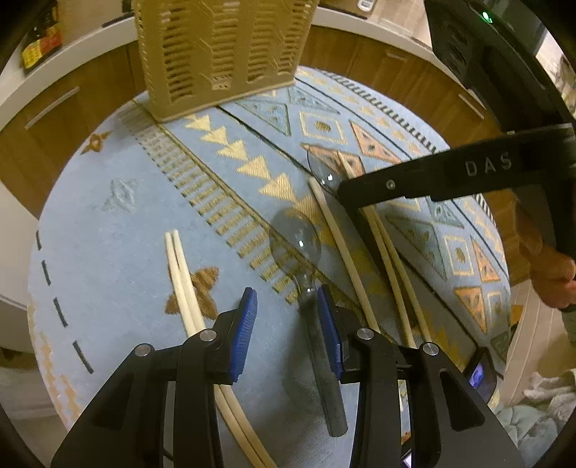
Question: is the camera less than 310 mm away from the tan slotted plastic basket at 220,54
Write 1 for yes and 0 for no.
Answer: 1

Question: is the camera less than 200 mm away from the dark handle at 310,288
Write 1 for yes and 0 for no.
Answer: 1

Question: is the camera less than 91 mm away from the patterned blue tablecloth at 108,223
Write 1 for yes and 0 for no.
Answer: 0

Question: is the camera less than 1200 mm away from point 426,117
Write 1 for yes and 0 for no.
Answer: 1

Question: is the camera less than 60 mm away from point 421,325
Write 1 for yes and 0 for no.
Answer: 0

